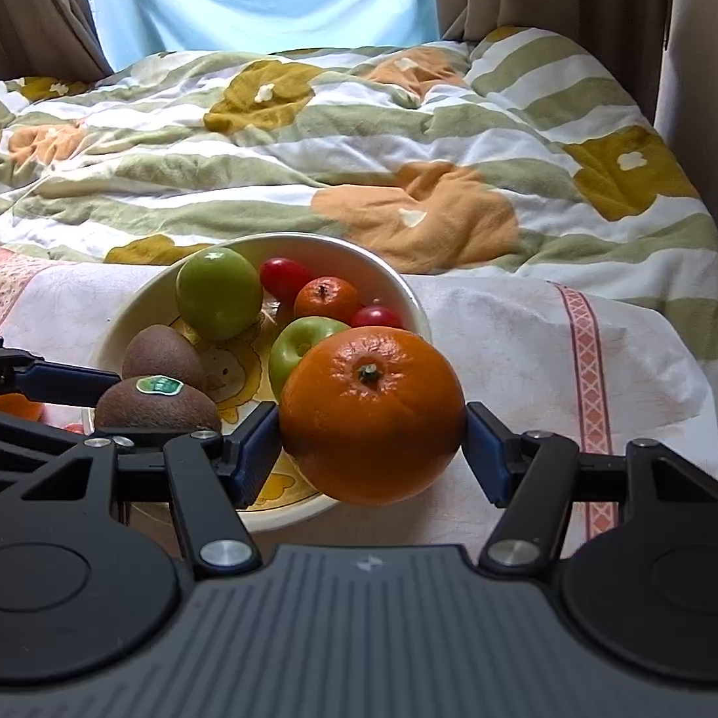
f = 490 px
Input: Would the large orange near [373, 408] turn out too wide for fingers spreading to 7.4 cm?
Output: Nope
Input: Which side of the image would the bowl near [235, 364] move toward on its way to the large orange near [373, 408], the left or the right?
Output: right
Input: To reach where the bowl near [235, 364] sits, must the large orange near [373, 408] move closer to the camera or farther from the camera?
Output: farther
